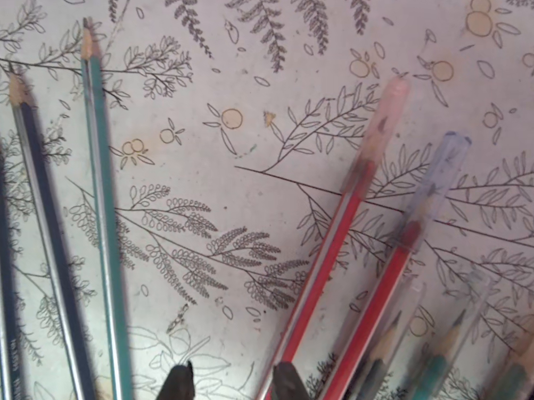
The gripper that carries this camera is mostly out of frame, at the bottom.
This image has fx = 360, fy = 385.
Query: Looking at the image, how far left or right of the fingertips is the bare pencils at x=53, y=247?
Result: Left 7.2 centimetres.
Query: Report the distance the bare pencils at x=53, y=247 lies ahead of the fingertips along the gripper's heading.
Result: 5.4 centimetres.
